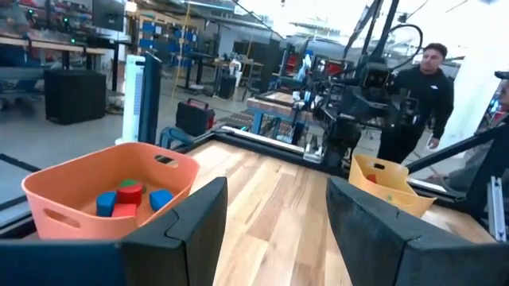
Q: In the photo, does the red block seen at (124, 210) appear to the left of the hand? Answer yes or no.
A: Yes.
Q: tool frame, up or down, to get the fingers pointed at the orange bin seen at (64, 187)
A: Down.
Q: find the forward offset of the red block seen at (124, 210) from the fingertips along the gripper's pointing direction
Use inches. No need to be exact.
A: ~8in.
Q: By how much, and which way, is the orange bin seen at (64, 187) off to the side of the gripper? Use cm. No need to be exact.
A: Left 27cm.
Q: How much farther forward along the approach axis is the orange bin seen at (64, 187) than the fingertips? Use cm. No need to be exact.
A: ~20cm.
